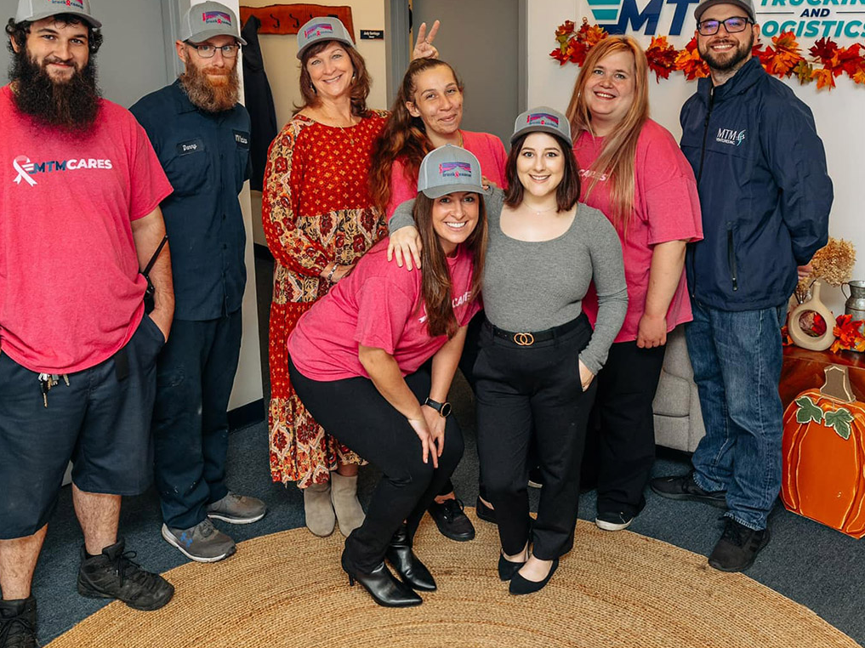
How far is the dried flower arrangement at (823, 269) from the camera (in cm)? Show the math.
Edges: (840, 238), (801, 302)
Real span ≈ 29.0 cm
Apparent span = sqrt((840 - 801)^2 + (302 - 238)^2) = 75 px
Focal length ≈ 910 px
Distance from the camera = focal length * real span / apparent span = 910 * 29.0 / 75 = 351.9 cm
